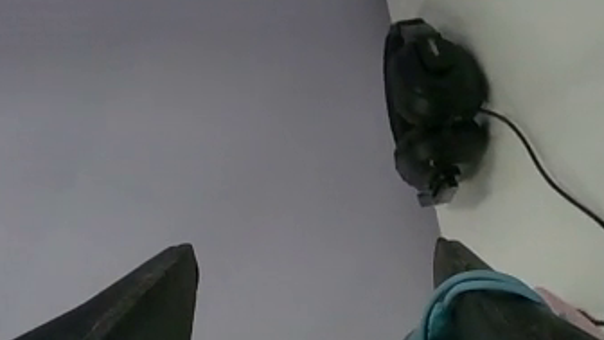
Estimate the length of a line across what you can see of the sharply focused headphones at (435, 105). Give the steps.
Physical span: about 14.7 cm
Edges: (435, 31), (435, 204)
Span in pixels = 204 - 31 = 173 px
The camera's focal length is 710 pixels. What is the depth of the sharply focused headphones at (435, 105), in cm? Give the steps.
Depth = focal length * physical span / span in pixels = 710 * 14.7 / 173 = 60.3 cm
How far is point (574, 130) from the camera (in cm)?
45.7
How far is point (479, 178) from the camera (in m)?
0.623
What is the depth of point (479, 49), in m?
0.577
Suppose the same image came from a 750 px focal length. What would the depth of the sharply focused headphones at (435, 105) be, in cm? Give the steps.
Depth = focal length * physical span / span in pixels = 750 * 14.7 / 173 = 63.7 cm
